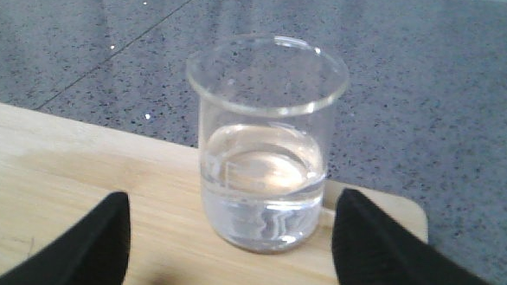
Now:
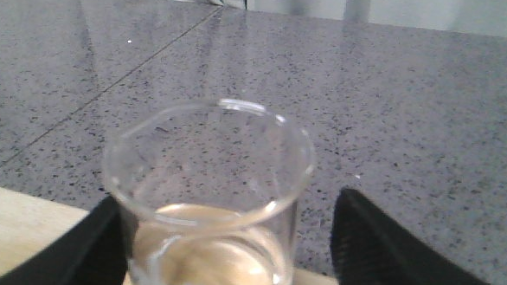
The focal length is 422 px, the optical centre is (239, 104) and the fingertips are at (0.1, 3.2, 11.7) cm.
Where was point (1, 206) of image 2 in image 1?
[55, 128]
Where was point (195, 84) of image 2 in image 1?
[207, 40]
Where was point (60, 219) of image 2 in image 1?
[107, 137]
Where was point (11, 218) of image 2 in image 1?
[66, 136]
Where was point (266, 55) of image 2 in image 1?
[272, 16]
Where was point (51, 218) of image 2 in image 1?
[99, 137]
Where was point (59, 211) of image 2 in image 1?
[104, 132]
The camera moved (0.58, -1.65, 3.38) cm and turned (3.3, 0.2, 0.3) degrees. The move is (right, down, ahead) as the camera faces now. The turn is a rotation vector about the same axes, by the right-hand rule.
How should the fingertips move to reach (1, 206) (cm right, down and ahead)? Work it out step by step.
Match in image 1: (55, 128)
Lens distortion: small
Without the rotation = (55, 128) rotated by (-3.3, -0.2, -0.3) degrees = (53, 154)
Shift in x = 53 - 1 = 52 px
Pixels from centre = 53 - 239 = -186 px
Depth = (focal length × move right - pixels from centre × move ahead) / shift = (422 × 0.58 - (-186) × 3.38) / 52 = (244.76 - (-628.68)) / 52 = 873.44 / 52 = 16.8 cm
Right of the camera = (x - centre x) × depth / focal length = (1 - 239) × 16.8 / 422 = -9.5 cm
Down from the camera = (y - centre y) × depth / focal length = (206 - 104) × 16.8 / 422 = 4.1 cm
Offset = (right, down, depth) - fingertips = (-9.5, 4.1, 16.8) - (0.1, 3.2, 11.7) = (-9.6, 0.9, 5.1) cm
Would closing now pinch that exact spot? no
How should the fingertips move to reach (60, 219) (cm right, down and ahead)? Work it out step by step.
Match in image 1: (107, 137)
Lens distortion: small
Without the rotation = (107, 137) rotated by (-3.3, -0.2, -0.3) degrees = (105, 162)
Shift in y = 162 - 219 = -57 px
Pixels from centre = 162 - 104 = 58 px
Depth = (focal length × move down - pixels from centre × move ahead) / shift = (422 × (-1.65) - 58 × 3.38) / (-57) = (-696.3 - 196.04) / (-57) = -892.34 / (-57) = 15.7 cm
Right of the camera = (x - centre x) × depth / focal length = (60 - 239) × 15.7 / 422 = -6.7 cm
Down from the camera = (y - centre y) × depth / focal length = (219 - 104) × 15.7 / 422 = 4.3 cm
Offset = (right, down, depth) - fingertips = (-6.7, 4.3, 15.7) - (0.1, 3.2, 11.7) = (-6.8, 1.1, 4.0) cm
Would closing now pinch that exact spot? no
